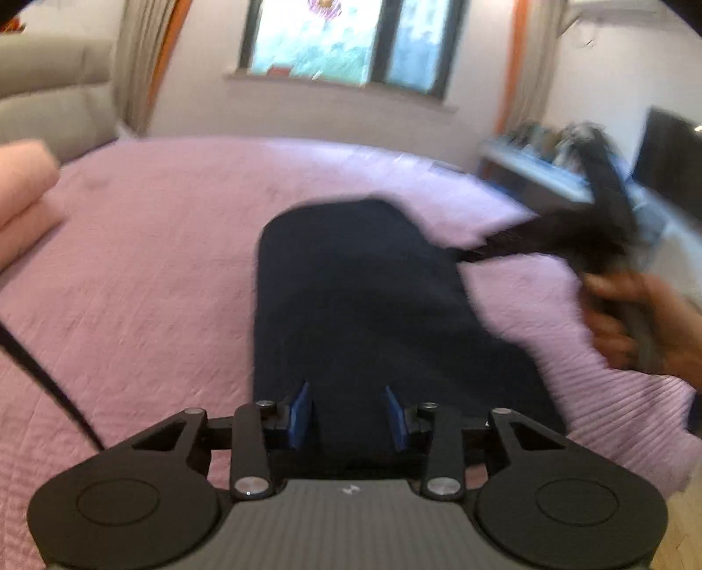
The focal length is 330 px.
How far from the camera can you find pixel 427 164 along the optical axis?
5.060 ft

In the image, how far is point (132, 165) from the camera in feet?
2.674

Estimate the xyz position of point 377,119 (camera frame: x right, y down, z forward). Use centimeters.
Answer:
(20.1, -130.7, 201.0)

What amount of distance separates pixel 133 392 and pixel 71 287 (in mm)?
210

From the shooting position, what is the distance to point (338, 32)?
1.661 m

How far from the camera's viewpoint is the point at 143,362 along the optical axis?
9.35 inches

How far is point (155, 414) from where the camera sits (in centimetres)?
20.2

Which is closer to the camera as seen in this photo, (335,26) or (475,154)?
(335,26)

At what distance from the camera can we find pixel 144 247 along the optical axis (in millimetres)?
403

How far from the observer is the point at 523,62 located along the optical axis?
1.692 meters

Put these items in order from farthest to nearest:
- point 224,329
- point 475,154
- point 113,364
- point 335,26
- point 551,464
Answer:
point 475,154, point 335,26, point 224,329, point 113,364, point 551,464

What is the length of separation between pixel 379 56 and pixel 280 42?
2.301 ft

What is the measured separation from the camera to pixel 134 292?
31.4cm

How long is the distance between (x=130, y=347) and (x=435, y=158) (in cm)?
243.1

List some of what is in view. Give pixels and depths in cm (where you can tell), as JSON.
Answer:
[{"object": "pink bed", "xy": [145, 281], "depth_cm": 33.6}, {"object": "dark garment", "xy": [364, 307]}]

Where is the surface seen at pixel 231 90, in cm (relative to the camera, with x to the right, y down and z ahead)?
(-76.7, -141.8, 170.1)

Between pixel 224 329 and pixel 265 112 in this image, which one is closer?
pixel 224 329

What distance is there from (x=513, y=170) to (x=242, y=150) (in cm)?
210.5
